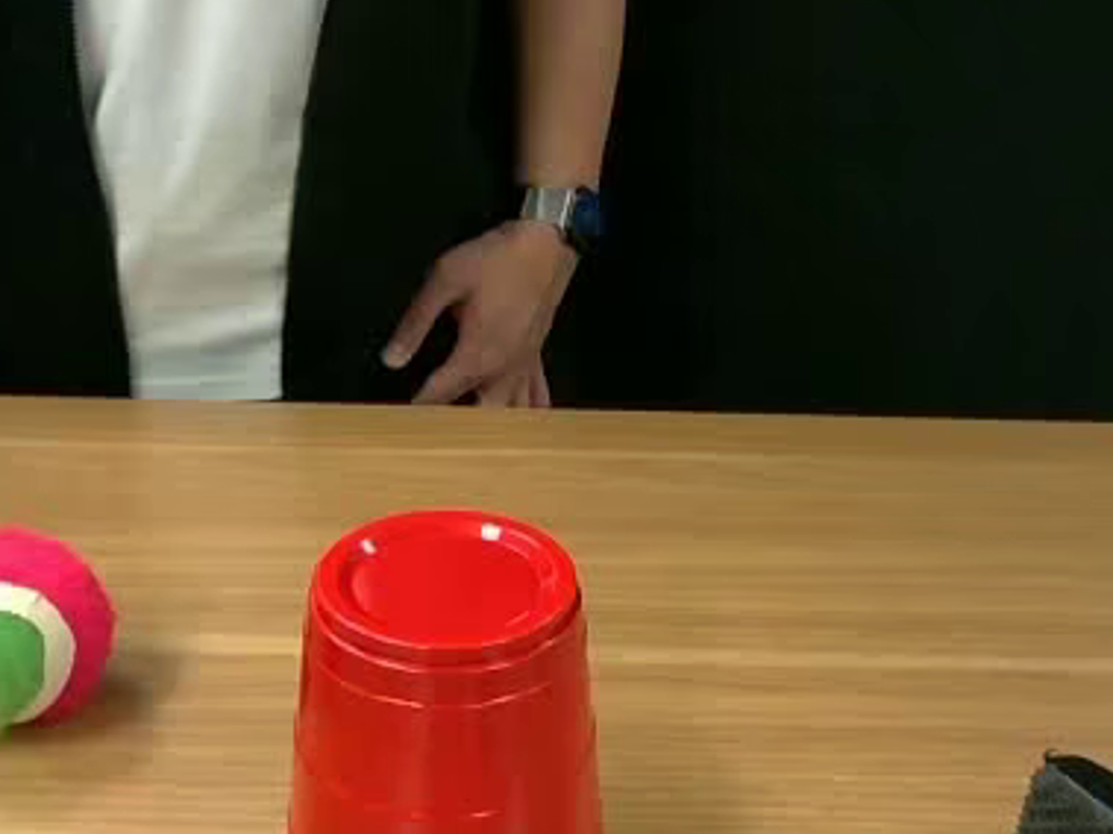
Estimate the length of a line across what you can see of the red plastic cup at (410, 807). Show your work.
True size ≈ 7.4 cm
Edges: (288, 822), (597, 785)
Size in the image = √((597 - 288)² + (822 - 785)²) = 311 px
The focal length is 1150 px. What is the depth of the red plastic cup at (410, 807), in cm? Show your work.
Depth = focal length · true size / size in the image = 1150 · 7.4 / 311 = 27.4 cm
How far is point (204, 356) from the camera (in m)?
0.686
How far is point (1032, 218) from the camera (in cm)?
83.0
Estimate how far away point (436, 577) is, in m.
0.273
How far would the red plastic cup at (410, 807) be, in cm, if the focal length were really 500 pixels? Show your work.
Depth = focal length · true size / size in the image = 500 · 7.4 / 311 = 11.9 cm
